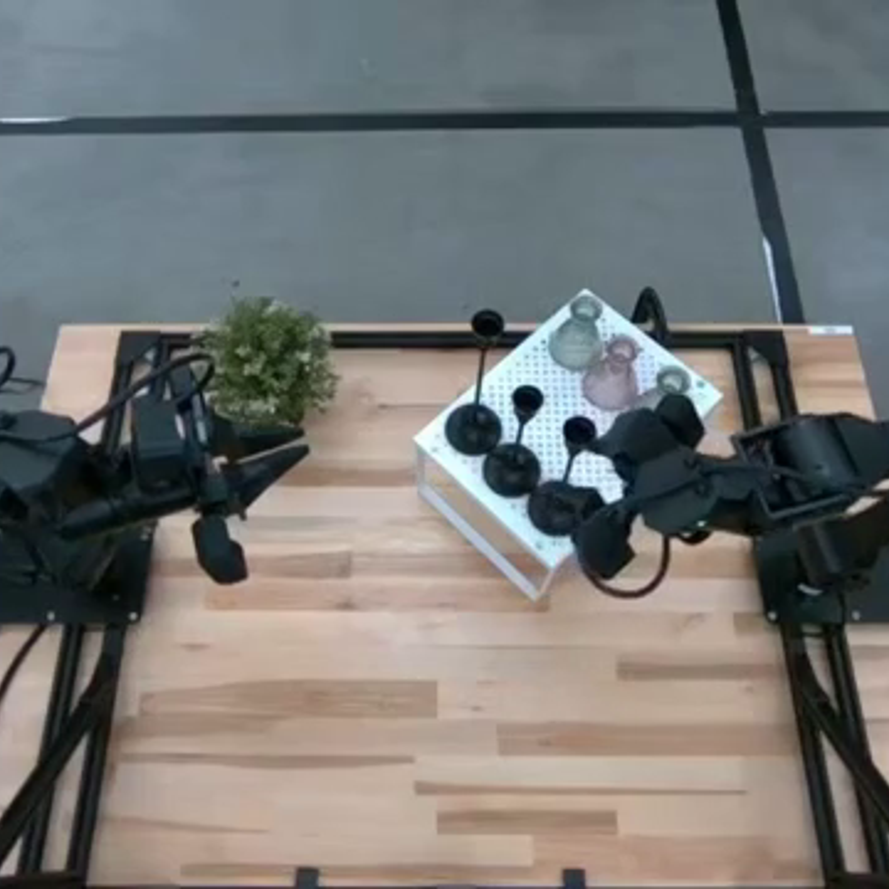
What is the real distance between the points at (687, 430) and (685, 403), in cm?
2.6
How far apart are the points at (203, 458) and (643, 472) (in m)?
0.360
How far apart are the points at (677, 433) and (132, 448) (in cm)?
47.7
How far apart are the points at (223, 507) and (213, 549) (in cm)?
4.6
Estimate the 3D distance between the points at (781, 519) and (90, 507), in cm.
52.5
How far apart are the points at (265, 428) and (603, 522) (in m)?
0.299
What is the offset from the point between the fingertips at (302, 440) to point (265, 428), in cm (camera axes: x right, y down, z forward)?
-2.9, -1.0, -0.5
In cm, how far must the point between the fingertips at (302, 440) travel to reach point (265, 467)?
3.9
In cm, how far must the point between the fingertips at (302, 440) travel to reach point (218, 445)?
6.8
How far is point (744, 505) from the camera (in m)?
0.604
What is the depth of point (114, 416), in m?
0.578
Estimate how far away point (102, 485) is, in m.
0.603
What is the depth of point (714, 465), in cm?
57.5
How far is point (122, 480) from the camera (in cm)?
60.4
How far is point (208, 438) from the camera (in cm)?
63.3
